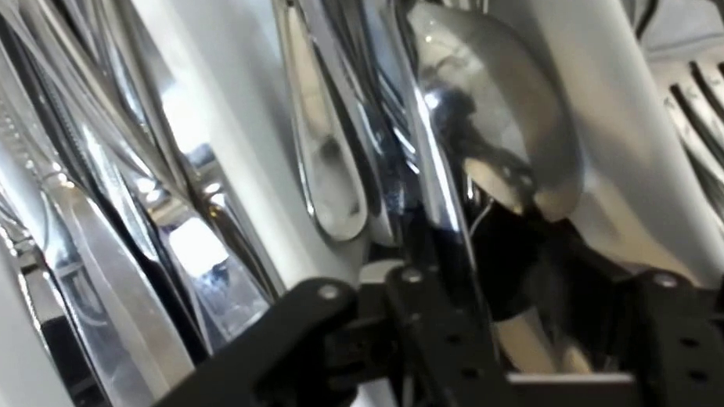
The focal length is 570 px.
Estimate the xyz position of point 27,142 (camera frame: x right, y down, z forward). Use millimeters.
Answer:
(-97, -18, 170)

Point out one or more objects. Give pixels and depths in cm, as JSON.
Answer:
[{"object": "shiny spoon bowl", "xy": [499, 105], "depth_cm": 14.2}, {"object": "polished handle", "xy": [434, 168], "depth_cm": 14.4}]

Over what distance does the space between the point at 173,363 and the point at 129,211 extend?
0.159 feet

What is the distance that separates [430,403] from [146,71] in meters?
0.13

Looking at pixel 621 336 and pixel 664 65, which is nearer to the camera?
pixel 621 336

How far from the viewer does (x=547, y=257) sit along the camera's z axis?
145 mm

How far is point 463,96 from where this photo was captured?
14.3 cm

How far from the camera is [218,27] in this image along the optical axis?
0.15 m

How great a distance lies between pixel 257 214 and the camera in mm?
142

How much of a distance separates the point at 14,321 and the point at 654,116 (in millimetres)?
181

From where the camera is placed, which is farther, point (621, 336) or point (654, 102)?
point (654, 102)

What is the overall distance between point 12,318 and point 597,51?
17.6cm

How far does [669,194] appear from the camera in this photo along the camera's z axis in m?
0.14

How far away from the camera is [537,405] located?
89 millimetres

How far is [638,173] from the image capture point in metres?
0.14

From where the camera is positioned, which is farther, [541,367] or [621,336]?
[541,367]

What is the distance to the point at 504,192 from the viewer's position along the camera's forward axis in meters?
0.15

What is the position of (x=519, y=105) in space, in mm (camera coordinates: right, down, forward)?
(39, -25, 143)
